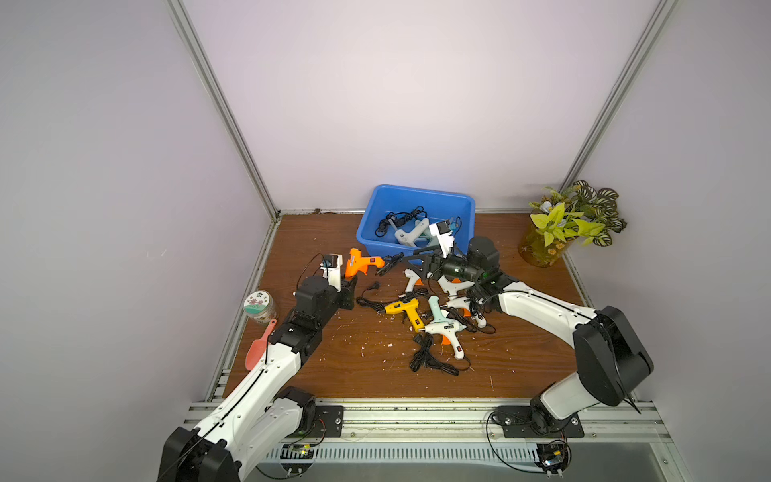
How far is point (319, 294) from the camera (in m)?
0.607
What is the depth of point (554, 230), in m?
0.880
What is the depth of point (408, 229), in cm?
114.7
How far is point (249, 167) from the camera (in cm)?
106.4
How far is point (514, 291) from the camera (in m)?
0.600
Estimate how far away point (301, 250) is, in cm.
114.3
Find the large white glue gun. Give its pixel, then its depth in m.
(409, 238), 1.110 m
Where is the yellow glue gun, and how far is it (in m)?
(410, 306), 0.941 m
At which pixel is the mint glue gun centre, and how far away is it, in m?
(438, 316), 0.913 m
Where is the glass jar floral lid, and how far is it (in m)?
(259, 305), 0.881 m
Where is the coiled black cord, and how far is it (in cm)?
(425, 340), 87.0 cm
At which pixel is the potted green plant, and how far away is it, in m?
(565, 217), 0.952 m
